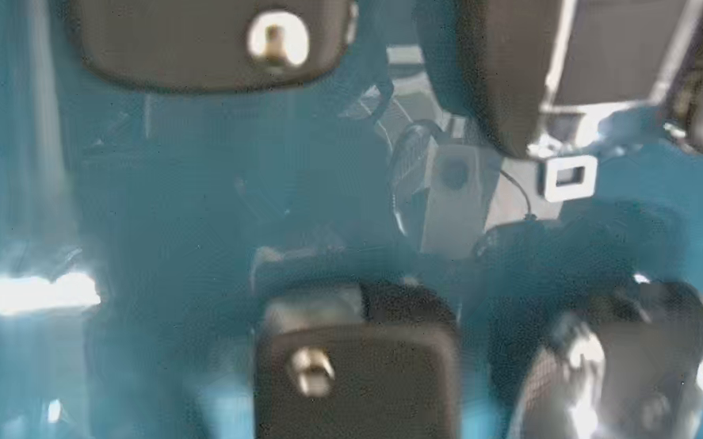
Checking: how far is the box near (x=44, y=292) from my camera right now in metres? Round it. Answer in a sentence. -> I'd estimate 0.08 m.
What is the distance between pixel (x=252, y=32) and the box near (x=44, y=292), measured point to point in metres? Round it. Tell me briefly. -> ~0.05 m
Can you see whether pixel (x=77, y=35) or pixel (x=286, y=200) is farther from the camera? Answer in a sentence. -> Pixel (x=286, y=200), it's more distant.
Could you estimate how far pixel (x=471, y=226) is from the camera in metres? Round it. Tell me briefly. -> Close to 0.09 m.
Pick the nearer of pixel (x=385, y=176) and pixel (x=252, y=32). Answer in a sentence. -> It's pixel (x=252, y=32).
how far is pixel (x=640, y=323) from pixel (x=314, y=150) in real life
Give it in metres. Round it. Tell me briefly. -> Straight line: 0.06 m.
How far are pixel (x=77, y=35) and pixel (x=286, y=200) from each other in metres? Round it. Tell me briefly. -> Just about 0.04 m.
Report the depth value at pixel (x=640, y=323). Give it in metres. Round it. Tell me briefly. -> Close to 0.09 m.
